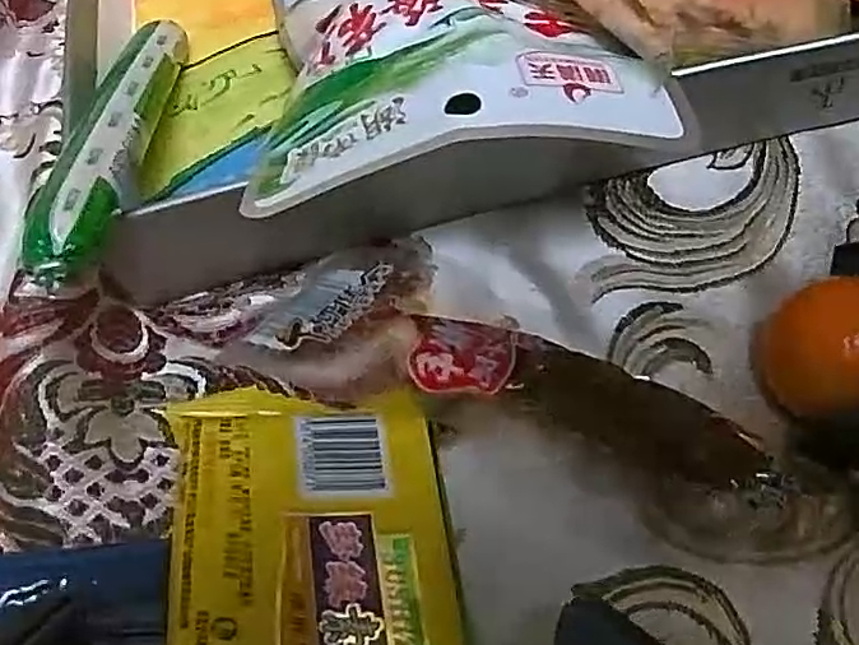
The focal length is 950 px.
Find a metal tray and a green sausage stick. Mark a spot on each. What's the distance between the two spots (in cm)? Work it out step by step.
Metal tray: at (444, 193), depth ≈ 21.8 cm
Green sausage stick: at (101, 153), depth ≈ 20.0 cm
Gap across the image ≈ 7.7 cm
Depth gap = 21.8 − 20.0 = 1.8 cm
Straight-line distance = √(gap across the image² + depth gap²) = √(7.7² + 1.8²) = 7.9 cm
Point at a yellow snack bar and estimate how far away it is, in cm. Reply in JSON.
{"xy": [317, 620], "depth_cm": 15.6}
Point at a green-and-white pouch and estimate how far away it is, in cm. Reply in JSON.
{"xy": [417, 59], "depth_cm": 19.6}
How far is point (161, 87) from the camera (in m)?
0.248
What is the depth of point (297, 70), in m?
0.255
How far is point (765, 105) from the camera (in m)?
0.202
